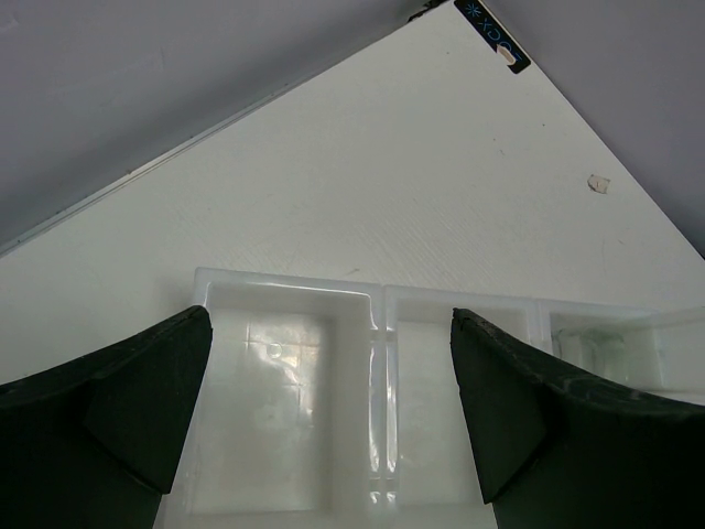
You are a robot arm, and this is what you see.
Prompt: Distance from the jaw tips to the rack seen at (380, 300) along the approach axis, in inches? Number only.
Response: 3.3

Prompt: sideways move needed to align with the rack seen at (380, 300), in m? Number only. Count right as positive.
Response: 0.029

